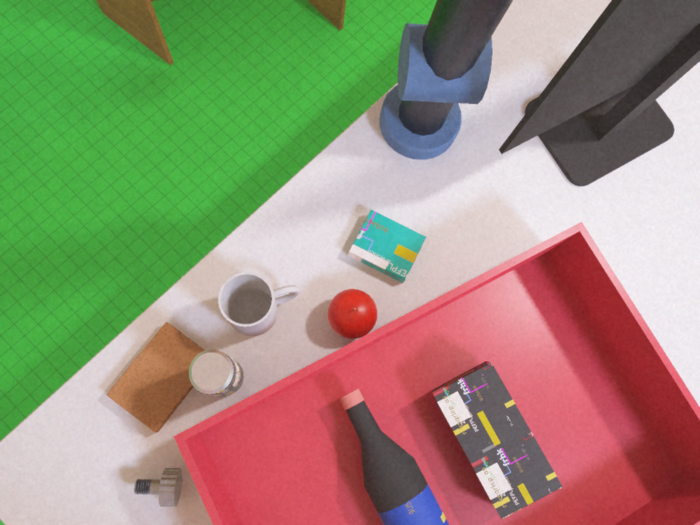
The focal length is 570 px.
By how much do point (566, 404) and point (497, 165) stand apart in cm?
38.6

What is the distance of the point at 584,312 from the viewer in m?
0.866

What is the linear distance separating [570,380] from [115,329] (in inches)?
45.00

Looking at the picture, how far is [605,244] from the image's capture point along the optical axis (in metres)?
0.908

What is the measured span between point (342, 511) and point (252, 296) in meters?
0.325

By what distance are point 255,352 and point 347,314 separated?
0.151 metres

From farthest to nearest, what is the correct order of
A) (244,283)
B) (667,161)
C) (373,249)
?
(667,161) → (373,249) → (244,283)

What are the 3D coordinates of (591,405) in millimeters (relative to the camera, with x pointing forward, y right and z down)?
(839, 356, 211)

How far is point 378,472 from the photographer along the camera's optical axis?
0.728 m

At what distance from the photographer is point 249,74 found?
1706mm

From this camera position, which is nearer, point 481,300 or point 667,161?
point 481,300

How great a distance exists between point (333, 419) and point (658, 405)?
456 millimetres

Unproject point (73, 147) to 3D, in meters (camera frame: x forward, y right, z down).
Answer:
(1.605, -0.782, -0.325)

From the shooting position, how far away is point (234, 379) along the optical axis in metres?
0.713

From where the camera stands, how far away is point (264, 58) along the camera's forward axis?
172.4 cm

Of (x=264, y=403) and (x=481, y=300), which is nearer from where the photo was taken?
(x=264, y=403)

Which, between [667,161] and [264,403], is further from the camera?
[667,161]

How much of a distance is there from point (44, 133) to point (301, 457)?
1308mm

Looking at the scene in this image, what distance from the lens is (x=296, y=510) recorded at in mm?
772

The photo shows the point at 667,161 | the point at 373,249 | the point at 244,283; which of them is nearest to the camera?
the point at 244,283

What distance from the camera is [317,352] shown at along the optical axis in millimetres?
830

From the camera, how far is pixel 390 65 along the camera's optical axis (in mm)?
1753

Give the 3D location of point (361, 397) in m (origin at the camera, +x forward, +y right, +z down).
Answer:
(0.770, 0.016, 0.183)
